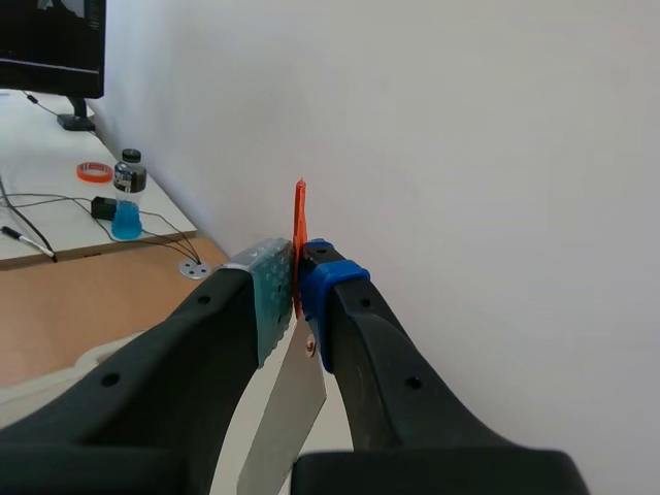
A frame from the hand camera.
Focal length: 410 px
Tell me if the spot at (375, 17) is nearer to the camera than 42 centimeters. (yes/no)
no
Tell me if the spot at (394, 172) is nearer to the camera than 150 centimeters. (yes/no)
yes
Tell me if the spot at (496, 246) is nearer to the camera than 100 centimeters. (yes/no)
yes
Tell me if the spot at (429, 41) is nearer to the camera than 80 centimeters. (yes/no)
yes
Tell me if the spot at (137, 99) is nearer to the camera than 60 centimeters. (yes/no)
no
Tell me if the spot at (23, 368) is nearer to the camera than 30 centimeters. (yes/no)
no
